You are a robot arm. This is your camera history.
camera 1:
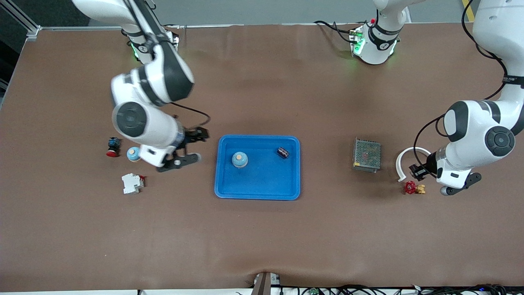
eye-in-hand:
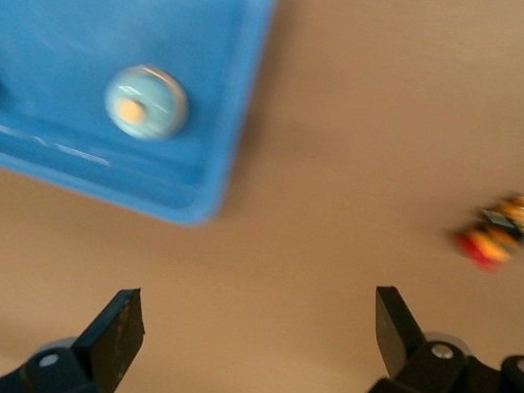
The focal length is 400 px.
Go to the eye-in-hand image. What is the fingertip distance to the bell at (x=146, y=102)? roughly 229 millimeters
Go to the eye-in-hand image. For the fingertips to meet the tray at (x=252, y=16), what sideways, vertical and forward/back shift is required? 13 millimeters left, 148 millimeters up, 167 millimeters forward
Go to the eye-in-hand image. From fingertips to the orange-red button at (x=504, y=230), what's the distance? roughly 282 millimeters
